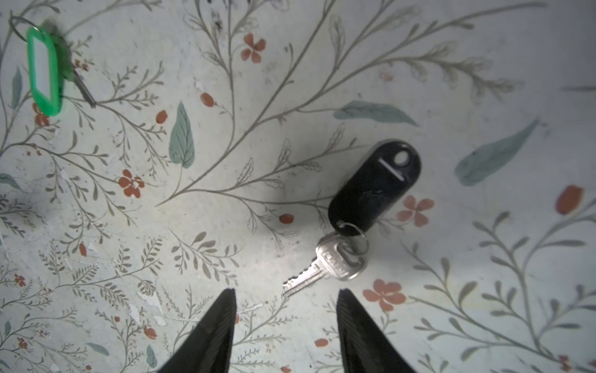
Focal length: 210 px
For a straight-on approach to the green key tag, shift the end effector 5.5 inches left and 3.2 inches up.
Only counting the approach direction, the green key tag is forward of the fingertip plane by 3.0 inches.
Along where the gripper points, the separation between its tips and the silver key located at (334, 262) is 0.8 inches.
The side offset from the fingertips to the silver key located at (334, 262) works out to 1.0 inches right.
